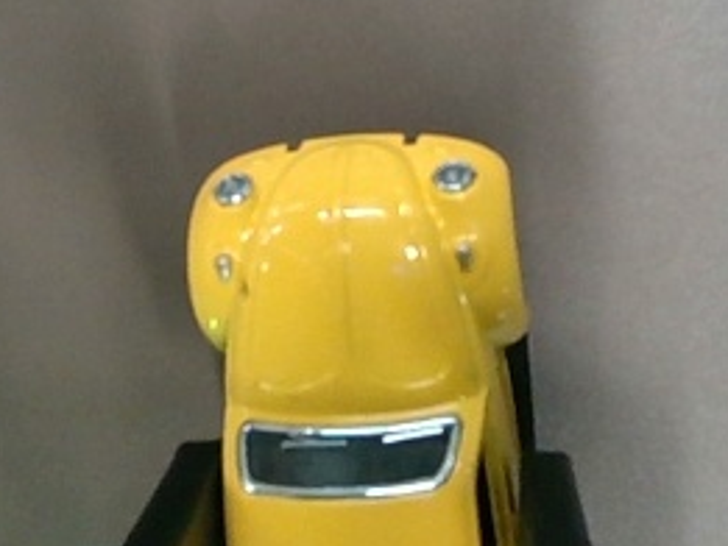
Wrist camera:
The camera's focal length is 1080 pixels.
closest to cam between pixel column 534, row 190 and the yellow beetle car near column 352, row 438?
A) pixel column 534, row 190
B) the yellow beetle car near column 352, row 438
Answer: B)
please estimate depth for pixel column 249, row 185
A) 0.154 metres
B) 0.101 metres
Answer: A)
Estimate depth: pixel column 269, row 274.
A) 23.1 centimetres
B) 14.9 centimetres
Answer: B)
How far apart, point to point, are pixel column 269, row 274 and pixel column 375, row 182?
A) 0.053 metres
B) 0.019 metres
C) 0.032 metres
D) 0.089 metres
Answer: B)
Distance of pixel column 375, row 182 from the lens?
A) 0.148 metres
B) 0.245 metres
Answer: A)
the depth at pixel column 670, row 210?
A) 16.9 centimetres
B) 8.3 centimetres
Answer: A)
